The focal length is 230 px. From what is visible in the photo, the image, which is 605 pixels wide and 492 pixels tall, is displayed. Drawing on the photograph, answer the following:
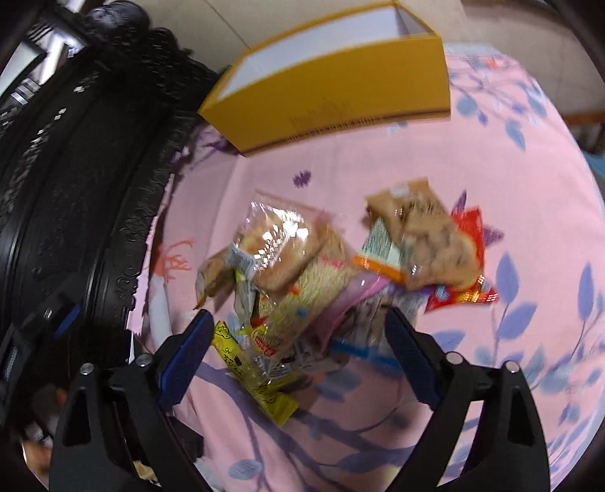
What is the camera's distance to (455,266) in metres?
0.141

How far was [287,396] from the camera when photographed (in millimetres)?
189

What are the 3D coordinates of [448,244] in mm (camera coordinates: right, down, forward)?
(109, -2, 146)

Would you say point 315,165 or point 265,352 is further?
point 315,165

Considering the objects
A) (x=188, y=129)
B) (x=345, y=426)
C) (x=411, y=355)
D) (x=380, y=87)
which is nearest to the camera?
(x=411, y=355)

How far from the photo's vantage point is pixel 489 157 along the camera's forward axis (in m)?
0.179

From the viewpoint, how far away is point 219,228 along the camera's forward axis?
0.331 m

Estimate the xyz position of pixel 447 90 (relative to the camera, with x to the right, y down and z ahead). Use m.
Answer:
(0.168, -0.179, 0.178)

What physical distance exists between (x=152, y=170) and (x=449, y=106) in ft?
1.662

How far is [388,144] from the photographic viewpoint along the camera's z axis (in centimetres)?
24.7

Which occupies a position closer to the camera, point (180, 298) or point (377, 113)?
point (377, 113)

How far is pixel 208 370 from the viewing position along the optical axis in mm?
255

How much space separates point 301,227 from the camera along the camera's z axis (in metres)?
0.191

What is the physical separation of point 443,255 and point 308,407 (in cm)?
18.1

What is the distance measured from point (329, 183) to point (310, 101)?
0.351ft

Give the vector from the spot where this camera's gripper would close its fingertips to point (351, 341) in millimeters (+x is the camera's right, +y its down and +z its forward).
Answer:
(41, 41, 50)

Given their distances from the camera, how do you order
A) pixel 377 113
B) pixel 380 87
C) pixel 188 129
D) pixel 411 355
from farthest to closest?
1. pixel 188 129
2. pixel 377 113
3. pixel 380 87
4. pixel 411 355

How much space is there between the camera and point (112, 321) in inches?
10.96

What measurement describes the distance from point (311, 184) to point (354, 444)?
11.45 inches

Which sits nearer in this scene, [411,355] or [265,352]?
[411,355]

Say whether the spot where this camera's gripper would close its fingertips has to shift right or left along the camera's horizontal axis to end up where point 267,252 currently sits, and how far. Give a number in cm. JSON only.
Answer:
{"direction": "left", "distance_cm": 2.8}

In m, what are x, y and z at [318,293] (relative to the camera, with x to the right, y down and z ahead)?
(0.013, 0.033, 0.165)

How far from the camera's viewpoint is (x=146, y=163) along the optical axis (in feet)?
1.230

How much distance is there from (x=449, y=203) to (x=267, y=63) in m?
0.439

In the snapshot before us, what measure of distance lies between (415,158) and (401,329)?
0.684 ft

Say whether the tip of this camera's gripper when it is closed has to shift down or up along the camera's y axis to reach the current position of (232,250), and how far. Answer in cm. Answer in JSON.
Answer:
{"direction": "up", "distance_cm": 3.4}

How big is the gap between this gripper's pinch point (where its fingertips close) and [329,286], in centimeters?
4.2
